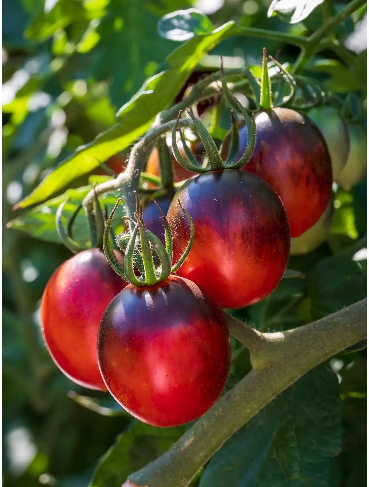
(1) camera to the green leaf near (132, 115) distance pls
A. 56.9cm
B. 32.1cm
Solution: B
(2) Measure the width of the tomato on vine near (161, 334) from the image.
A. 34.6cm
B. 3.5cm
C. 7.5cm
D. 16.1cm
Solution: B
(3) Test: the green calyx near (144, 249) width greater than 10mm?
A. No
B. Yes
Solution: B
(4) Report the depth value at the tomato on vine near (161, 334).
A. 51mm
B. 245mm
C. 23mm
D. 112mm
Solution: B
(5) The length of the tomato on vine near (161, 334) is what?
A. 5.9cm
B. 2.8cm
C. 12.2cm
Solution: A
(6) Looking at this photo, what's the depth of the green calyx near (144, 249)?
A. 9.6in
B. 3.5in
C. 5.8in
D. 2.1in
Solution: A
